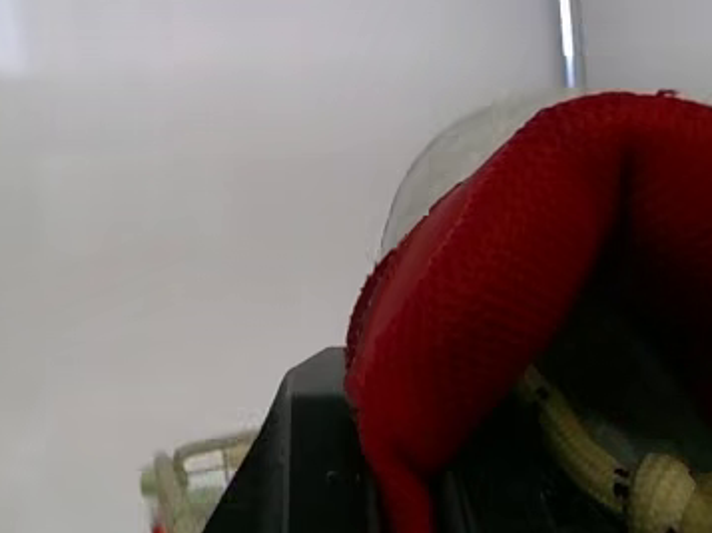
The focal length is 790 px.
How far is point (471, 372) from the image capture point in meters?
0.061

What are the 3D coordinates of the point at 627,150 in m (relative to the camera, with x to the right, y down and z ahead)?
(0.021, -0.009, 0.063)

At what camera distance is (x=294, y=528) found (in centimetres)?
6.0

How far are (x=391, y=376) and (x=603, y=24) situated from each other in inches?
34.99

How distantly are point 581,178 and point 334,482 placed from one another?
0.102ft

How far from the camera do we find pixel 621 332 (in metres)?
0.074

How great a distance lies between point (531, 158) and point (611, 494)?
2.9 cm

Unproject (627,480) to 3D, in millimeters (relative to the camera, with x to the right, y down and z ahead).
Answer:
(23, 18, 68)

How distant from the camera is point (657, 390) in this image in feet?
0.237

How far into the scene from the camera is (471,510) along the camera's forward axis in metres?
0.061

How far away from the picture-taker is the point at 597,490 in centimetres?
6.7

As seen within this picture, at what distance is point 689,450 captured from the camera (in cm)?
7.1

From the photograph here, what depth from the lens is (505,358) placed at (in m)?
0.061

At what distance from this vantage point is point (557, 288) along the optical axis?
61 millimetres

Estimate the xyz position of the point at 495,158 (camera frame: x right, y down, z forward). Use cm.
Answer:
(1.1, -0.9, 6.4)

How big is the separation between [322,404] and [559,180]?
2.9 centimetres
